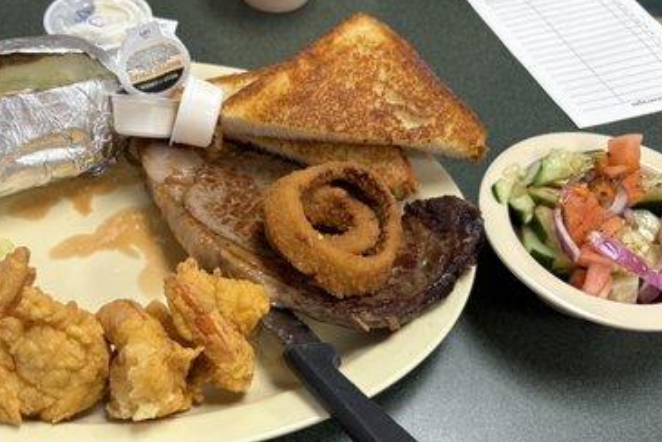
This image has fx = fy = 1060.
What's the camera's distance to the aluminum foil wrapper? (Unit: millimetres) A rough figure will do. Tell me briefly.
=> About 528 millimetres from the camera.
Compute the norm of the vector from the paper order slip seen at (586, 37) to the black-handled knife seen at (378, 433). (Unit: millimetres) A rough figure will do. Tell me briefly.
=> They're about 388 millimetres apart.
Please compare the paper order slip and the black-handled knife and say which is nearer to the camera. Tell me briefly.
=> The black-handled knife.
